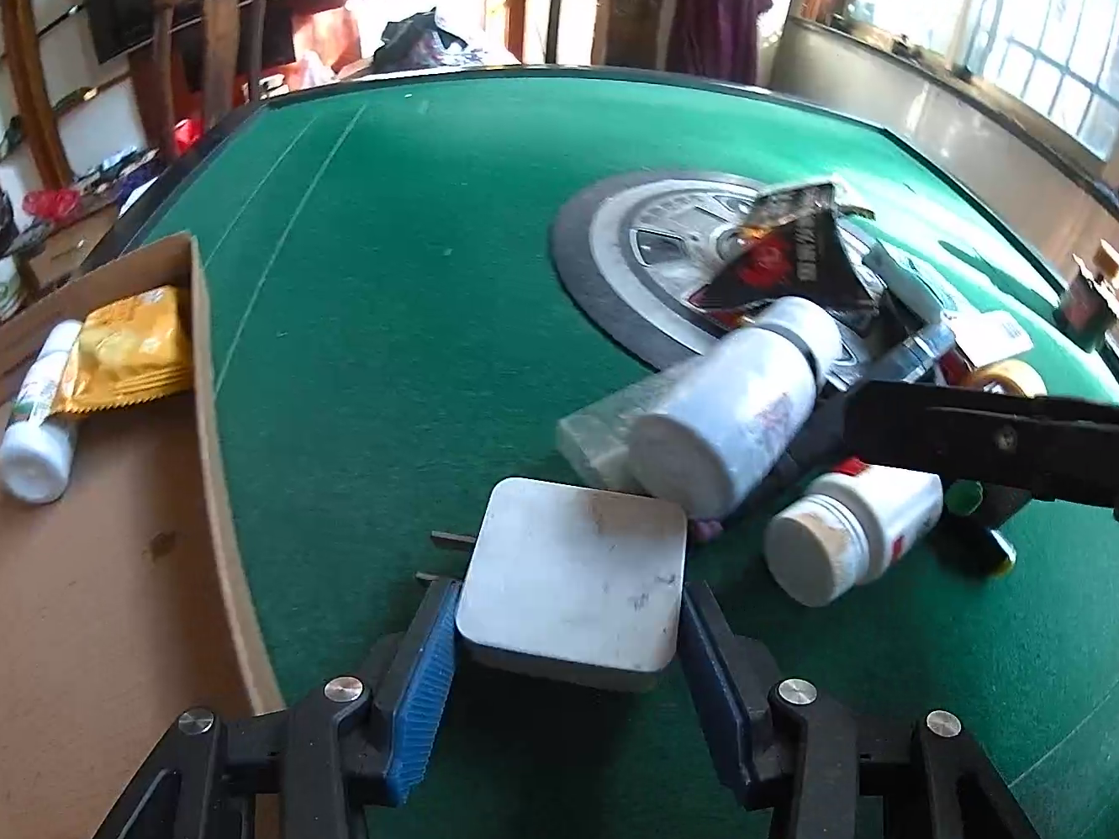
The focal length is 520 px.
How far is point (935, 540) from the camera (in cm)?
15.7
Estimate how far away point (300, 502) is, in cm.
15.2
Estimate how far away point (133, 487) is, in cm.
13.9
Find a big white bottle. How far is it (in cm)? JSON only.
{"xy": [734, 418], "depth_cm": 12.3}
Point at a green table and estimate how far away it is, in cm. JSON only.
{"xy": [423, 275], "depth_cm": 22.0}
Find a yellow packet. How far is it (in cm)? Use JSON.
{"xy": [129, 350], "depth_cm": 14.0}
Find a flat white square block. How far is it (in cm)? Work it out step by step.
Pixel: (574, 577)
Edge pixels: (468, 565), (680, 604)
Span in pixels = √((680 - 468)² + (604 - 565)²) = 216 px
Actual span ≈ 4.8 cm
Depth = focal length × actual span / span in pixels = 520 × 4.8 / 216 = 11.6 cm
